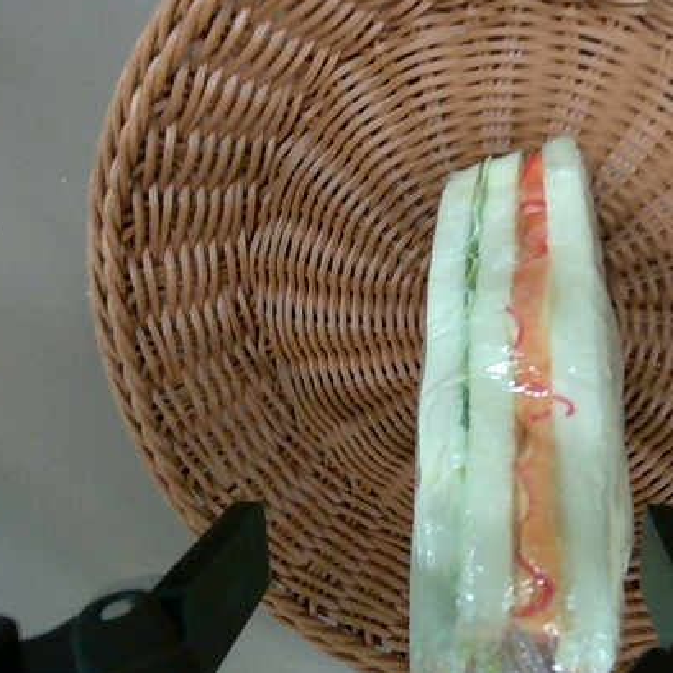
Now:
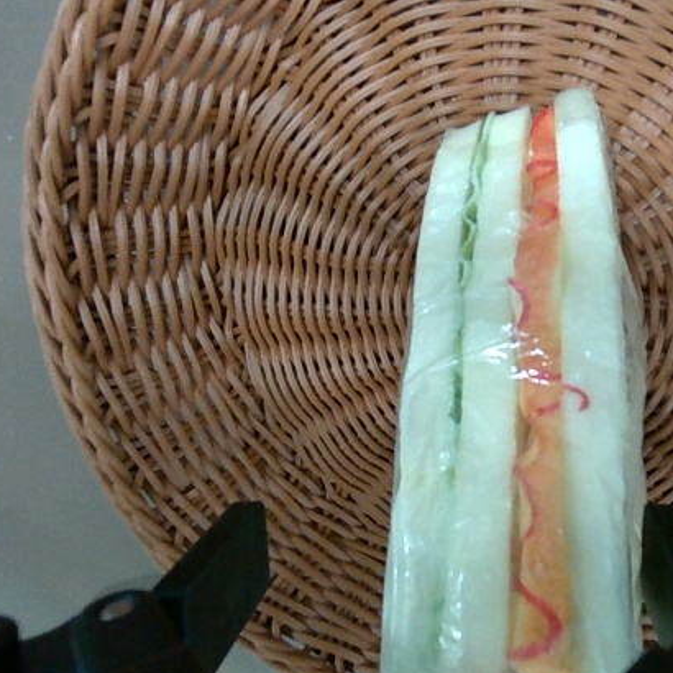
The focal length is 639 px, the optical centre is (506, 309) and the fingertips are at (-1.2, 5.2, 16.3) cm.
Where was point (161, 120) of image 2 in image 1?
[202, 169]
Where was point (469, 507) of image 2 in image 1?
[478, 497]
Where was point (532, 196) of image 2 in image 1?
[525, 233]
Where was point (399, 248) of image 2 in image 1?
[412, 273]
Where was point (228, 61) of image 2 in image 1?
[259, 115]
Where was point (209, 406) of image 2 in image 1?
[247, 414]
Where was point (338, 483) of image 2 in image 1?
[363, 480]
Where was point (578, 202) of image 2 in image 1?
[563, 239]
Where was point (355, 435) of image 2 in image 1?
[376, 437]
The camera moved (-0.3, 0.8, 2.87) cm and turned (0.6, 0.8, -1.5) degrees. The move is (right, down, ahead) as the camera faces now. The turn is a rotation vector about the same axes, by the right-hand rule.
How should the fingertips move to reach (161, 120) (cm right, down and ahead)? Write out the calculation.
Same point in image 1: (202, 169)
Lens distortion: small
Without the rotation = (202, 169) rotated by (-0.6, -0.8, 1.5) degrees = (195, 167)
Shift in y = 167 - 120 = 47 px
Pixels from centre = 167 - 309 = -142 px
Depth = (focal length * move down - pixels from centre * move ahead) / shift = (639 * 0.8 - (-142) * 2.87) / 47 = (511.2 - (-407.54)) / 47 = 918.74 / 47 = 19.5 cm
Right of the camera = (x - centre x) * depth / focal length = (161 - 506) * 19.5 / 639 = -10.5 cm
Down from the camera = (y - centre y) * depth / focal length = (120 - 309) * 19.5 / 639 = -5.8 cm
From the fingertips = (right, down, depth) - fingertips = (-10.5, -5.8, 19.5) - (-1.2, 5.2, 16.3) = (-9.3, -11.0, 3.2) cm
If I closed now, would that point be between the fingertips? no
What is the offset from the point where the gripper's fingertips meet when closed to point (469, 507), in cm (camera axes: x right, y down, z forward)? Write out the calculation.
Same point in image 1: (478, 497)
Lens distortion: small
Without the rotation = (478, 497) rotated by (-0.6, -0.8, 1.5) degrees = (464, 504)
Shift in x = 464 - 469 = -5 px, too small to triangulate
Depth: about 12.6 cm
Right of the camera = (x - centre x) * depth / focal length = (469 - 506) * 12.6 / 639 = -0.7 cm
Down from the camera = (y - centre y) * depth / focal length = (507 - 309) * 12.6 / 639 = 3.9 cm
From the fingertips = (right, down, depth) - fingertips = (-0.7, 3.9, 12.6) - (-1.2, 5.2, 16.3) = (0.5, -1.3, -3.7) cm
If I closed now, would that point be between the fingertips? no
